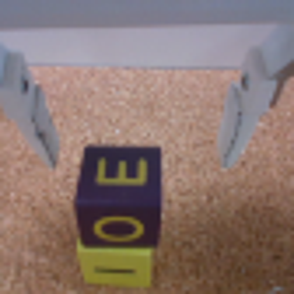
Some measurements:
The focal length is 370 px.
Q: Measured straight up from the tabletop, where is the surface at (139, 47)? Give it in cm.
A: It's 2cm up.
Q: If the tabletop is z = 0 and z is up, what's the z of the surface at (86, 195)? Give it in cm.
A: Its height is 7cm.
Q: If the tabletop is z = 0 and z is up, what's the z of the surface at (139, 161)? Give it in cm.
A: It's 7cm up.
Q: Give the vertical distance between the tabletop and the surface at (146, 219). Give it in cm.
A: Its height is 6cm.
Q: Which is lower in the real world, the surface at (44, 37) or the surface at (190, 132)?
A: The surface at (190, 132) is lower.
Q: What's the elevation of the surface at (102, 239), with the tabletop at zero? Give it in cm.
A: It's 4cm up.
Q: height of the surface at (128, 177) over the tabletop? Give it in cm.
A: Its height is 7cm.
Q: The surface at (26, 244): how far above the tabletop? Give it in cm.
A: Its height is 0cm.
